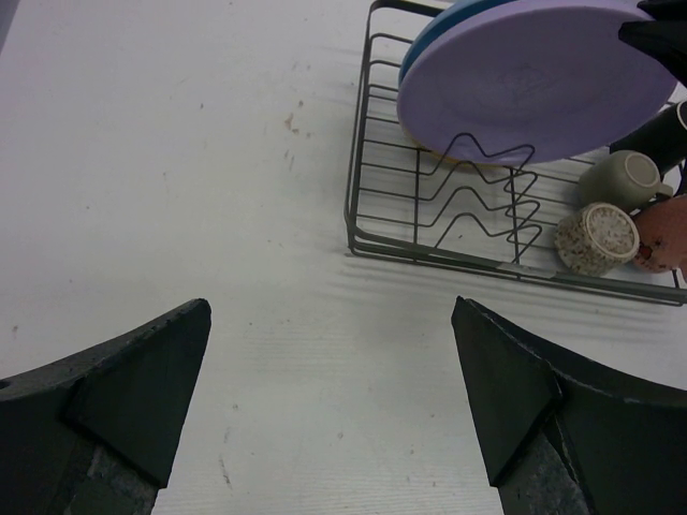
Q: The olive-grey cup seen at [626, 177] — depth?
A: 420 millimetres
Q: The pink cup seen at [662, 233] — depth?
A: 411 millimetres
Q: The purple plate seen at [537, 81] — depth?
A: 325 millimetres
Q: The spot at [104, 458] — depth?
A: 90 millimetres
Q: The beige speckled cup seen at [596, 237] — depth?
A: 403 millimetres
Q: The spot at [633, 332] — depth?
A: 446 millimetres
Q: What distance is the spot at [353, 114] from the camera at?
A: 477 millimetres
